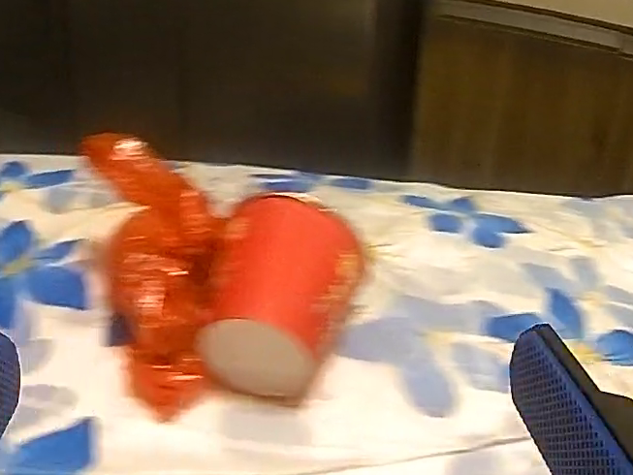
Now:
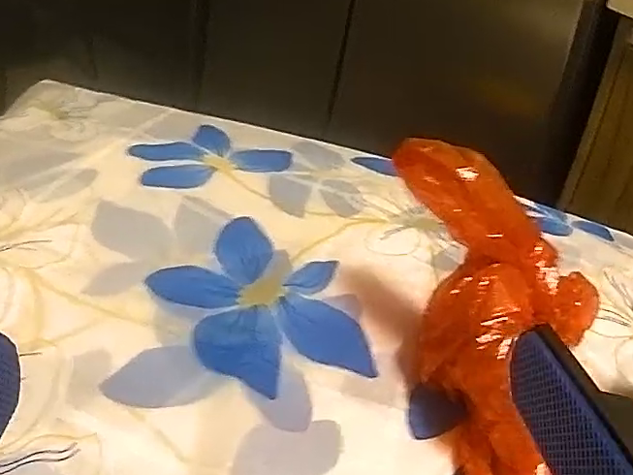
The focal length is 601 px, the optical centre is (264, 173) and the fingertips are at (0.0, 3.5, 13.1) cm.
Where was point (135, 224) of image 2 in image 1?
out of view
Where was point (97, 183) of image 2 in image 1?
out of view
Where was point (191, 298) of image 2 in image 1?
out of view
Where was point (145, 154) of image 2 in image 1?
out of view
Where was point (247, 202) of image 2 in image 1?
[25, 209]
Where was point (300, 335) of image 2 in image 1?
[38, 289]
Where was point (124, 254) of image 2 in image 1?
out of view
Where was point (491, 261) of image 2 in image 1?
[144, 211]
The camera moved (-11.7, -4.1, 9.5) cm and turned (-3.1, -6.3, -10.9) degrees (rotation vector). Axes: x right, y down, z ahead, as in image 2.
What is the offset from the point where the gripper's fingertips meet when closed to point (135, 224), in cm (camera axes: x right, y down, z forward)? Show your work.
Same point in image 1: out of view, so can't triangulate
Depth by eye ≈ 29.3 cm
Right of the camera ≈ -6.4 cm
Down from the camera ≈ 2.6 cm
Offset = (right, down, depth) − fingertips = (-6.4, 2.6, 29.3) − (0.0, 3.5, 13.1) = (-6.4, -0.9, 16.2) cm
If I closed now, would that point be between the fingertips? no
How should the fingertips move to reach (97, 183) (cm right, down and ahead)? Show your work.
Same point in image 1: out of view, so can't triangulate
Depth by eye ≈ 32.0 cm
Right of the camera ≈ -9.1 cm
Down from the camera ≈ 0.6 cm
Offset = (right, down, depth) − fingertips = (-9.1, 0.6, 32.0) − (0.0, 3.5, 13.1) = (-9.1, -2.9, 18.9) cm
If I closed now, would that point be between the fingertips? no
